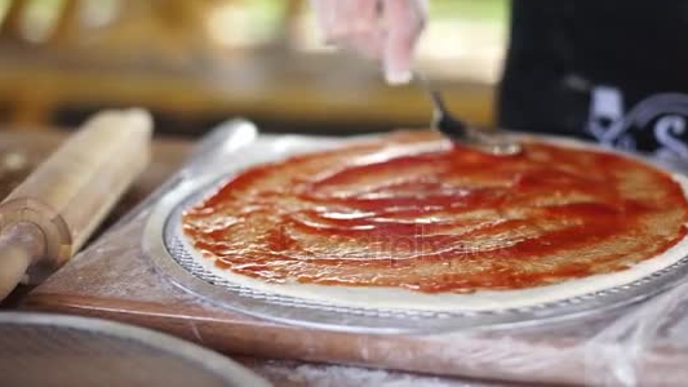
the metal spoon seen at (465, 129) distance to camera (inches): 45
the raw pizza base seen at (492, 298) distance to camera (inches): 34
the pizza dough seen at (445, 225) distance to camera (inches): 39
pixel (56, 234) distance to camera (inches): 38
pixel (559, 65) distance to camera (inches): 50
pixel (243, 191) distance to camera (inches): 41
